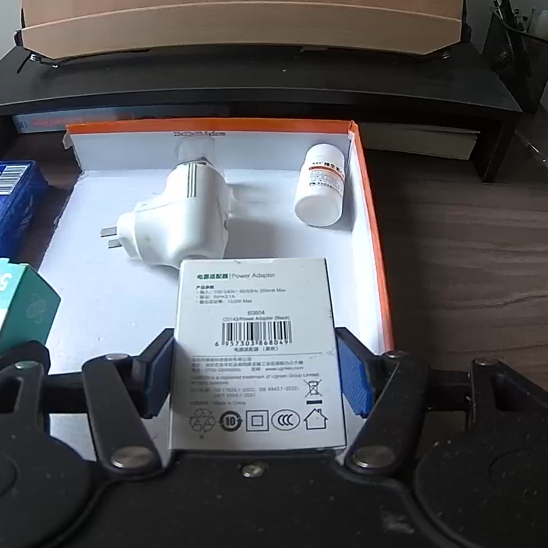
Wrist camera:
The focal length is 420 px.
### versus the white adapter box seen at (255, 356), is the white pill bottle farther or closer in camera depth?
Farther

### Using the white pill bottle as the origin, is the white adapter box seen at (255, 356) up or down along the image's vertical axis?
Down

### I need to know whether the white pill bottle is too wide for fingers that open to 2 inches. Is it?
No

